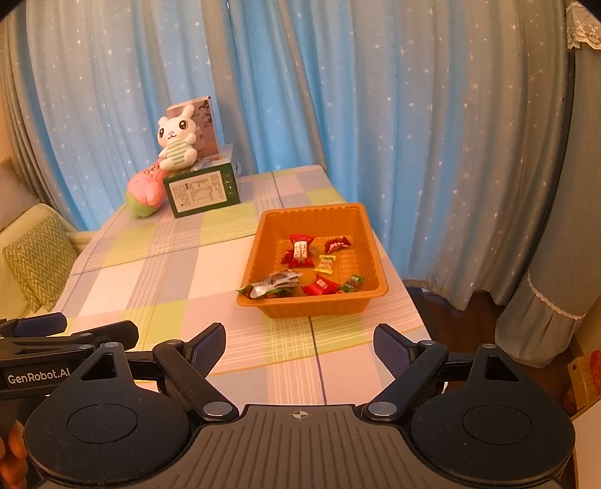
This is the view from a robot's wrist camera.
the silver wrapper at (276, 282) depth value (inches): 17
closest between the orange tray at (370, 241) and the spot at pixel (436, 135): orange tray at (370, 241)
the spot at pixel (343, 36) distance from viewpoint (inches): 28
